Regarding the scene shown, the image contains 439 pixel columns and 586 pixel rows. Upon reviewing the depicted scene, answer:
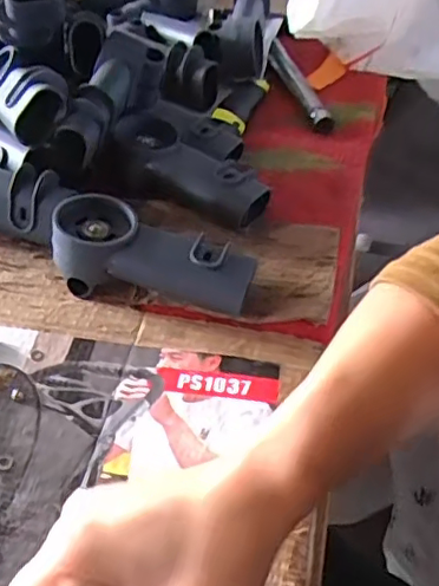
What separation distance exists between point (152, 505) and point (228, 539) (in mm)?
29

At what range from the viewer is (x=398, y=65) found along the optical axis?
86.7 centimetres

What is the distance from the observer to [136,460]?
0.424m

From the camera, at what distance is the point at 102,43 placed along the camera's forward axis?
64.2 cm

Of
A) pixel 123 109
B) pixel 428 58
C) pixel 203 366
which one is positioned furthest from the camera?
pixel 428 58

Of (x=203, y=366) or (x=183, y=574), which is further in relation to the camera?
(x=203, y=366)

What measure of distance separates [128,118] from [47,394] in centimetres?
30.4

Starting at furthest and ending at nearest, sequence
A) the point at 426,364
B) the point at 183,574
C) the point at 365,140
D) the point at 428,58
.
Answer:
1. the point at 428,58
2. the point at 365,140
3. the point at 426,364
4. the point at 183,574

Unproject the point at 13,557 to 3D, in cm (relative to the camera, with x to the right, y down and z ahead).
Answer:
(-12.1, 15.5, 37.6)

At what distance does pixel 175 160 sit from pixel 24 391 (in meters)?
0.266

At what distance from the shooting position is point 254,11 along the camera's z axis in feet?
2.800

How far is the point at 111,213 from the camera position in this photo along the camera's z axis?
53.9 centimetres

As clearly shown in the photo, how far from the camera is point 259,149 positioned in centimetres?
71.9

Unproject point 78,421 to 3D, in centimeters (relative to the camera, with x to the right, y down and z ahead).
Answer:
(-9.7, 8.9, 45.0)

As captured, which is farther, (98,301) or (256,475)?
(98,301)

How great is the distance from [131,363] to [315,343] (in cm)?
13.9

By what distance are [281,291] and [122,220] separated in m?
0.141

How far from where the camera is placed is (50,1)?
647mm

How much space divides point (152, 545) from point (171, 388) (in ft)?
0.808

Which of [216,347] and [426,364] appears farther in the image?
[216,347]

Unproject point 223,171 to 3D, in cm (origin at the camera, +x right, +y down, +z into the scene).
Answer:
(0.3, -10.8, 61.1)

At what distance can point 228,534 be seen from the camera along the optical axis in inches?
9.03

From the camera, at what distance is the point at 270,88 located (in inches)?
32.44
